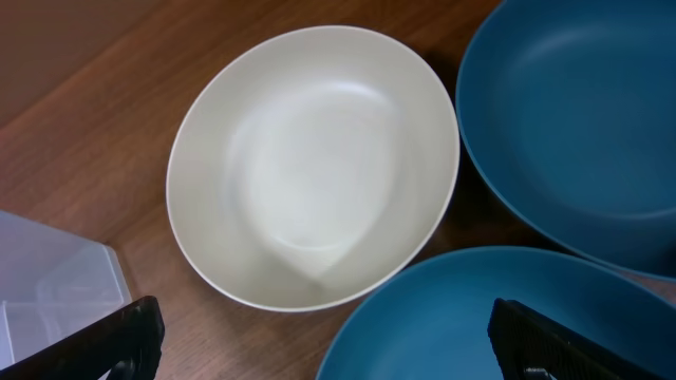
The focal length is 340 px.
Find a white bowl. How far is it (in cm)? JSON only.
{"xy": [315, 158], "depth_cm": 27.6}
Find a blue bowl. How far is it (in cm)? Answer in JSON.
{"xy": [566, 89], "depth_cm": 24.3}
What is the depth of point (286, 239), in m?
0.26
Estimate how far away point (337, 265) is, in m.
0.24
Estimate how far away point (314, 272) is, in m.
0.25
